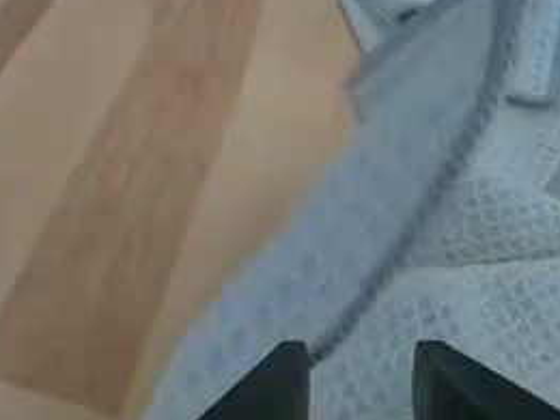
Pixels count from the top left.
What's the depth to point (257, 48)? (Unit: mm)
Point (257, 48) sits about 342 millimeters away.
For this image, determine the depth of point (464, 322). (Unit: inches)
Roughly 9.5 inches.
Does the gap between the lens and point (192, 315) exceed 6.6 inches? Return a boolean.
True
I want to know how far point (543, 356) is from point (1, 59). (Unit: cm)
23.8 centimeters or so.
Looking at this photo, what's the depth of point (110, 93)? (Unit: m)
0.292 meters or so.
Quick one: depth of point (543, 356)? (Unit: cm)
Its depth is about 24.8 centimeters.
